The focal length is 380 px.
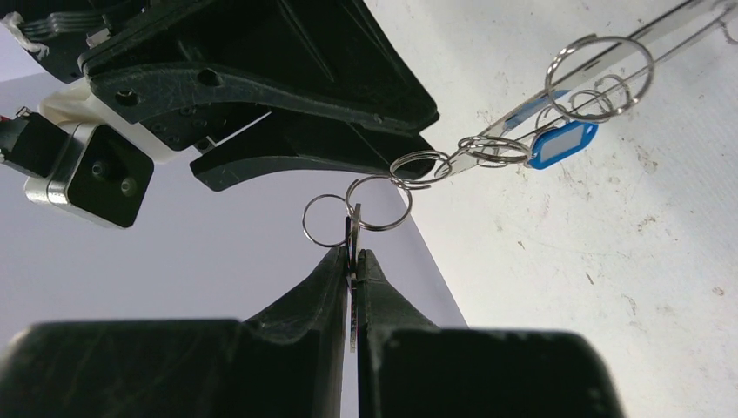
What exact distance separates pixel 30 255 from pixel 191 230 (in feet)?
0.89

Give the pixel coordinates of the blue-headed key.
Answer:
(565, 144)

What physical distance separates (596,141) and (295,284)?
1.825 ft

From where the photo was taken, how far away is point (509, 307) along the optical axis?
0.53 m

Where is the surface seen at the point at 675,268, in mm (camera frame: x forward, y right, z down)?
(277, 230, 41)

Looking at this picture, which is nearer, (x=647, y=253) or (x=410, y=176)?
(x=410, y=176)

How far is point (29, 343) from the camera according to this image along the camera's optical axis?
32 mm

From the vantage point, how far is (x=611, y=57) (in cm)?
25.4

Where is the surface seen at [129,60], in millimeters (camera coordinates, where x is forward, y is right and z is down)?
(133, -85, -55)

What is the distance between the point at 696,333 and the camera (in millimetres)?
281

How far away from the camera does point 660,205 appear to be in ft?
0.88

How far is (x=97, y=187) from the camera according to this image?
171 millimetres

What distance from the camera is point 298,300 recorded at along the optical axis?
0.09 m

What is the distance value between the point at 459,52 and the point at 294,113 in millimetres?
296

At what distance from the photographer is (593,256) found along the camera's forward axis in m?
0.35

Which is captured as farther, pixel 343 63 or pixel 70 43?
pixel 70 43

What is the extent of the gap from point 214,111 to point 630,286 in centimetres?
34.8
